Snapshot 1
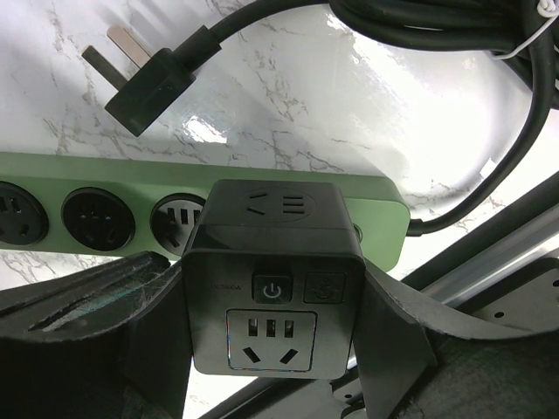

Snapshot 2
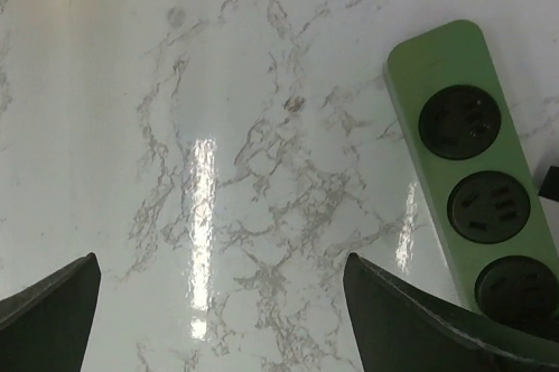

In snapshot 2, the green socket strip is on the right.
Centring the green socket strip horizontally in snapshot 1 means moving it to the left.
